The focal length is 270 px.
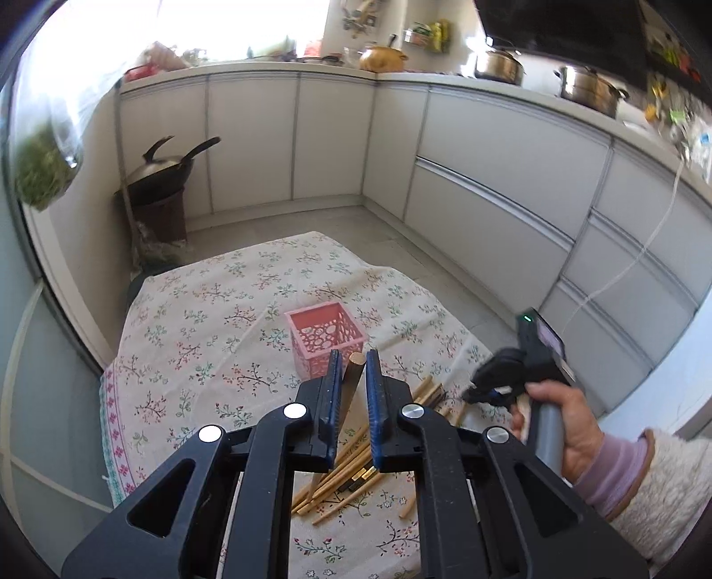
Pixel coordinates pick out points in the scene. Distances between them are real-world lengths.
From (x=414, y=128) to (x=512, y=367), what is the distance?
108.0cm

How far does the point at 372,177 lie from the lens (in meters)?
1.365

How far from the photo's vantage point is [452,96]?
2.536 ft

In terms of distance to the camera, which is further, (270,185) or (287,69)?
(270,185)

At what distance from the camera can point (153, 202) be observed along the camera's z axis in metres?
0.728

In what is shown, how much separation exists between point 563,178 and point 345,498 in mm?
855

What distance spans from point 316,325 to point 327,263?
25.1 cm

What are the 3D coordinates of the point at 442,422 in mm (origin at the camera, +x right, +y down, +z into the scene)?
(26, 40, 74)

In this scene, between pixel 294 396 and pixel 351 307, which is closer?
pixel 294 396

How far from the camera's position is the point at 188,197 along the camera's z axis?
1.021m

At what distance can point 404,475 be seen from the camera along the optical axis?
27.2cm

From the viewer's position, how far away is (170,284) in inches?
18.52

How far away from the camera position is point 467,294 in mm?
1015

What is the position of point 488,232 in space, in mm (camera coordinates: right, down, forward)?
(455, -201, 846)

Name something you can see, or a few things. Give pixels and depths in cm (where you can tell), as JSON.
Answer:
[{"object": "floral tablecloth", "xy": [200, 321], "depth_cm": 41.3}, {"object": "pink perforated basket", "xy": [327, 339]}, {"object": "brown-handled utensil", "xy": [352, 379]}, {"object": "stand", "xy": [164, 218], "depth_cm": 79.9}]

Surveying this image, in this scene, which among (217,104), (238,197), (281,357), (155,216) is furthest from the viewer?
(238,197)

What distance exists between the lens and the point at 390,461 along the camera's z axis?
67mm

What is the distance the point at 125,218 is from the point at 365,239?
1042 millimetres
